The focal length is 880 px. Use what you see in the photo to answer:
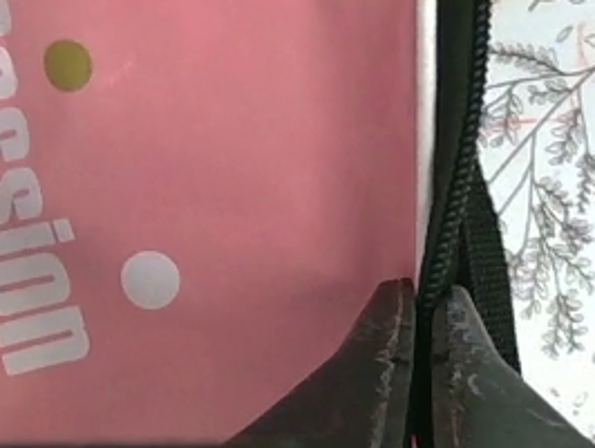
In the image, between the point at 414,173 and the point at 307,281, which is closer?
the point at 414,173

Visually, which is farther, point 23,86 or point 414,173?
point 23,86

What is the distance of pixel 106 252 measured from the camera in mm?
174

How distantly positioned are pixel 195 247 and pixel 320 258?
0.082 feet

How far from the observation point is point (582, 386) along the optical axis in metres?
0.24

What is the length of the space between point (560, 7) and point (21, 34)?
14.4cm

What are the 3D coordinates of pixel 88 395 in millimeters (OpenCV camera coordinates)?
(-40, 33, 179)

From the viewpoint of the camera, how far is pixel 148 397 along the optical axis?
177 mm

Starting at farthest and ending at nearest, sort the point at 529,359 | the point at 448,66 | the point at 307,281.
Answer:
1. the point at 529,359
2. the point at 307,281
3. the point at 448,66

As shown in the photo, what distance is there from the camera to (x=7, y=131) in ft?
0.57

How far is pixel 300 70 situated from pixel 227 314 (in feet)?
0.16

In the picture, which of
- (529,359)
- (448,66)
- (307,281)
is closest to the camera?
(448,66)

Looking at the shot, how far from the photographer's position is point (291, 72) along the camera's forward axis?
15.7 cm

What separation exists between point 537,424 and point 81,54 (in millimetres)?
117

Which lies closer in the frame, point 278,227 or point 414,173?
point 414,173

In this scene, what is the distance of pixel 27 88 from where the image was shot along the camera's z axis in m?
0.17

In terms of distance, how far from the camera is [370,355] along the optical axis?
0.11 meters

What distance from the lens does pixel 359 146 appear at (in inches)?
5.97

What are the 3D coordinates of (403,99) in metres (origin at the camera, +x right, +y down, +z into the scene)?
(0.018, -0.021, 0.143)

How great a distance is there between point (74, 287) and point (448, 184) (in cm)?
8.0

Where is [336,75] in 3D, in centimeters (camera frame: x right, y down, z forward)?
(0.7, -2.6, 15.2)

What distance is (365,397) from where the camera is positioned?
9.5 centimetres

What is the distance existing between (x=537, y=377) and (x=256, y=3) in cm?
13.6
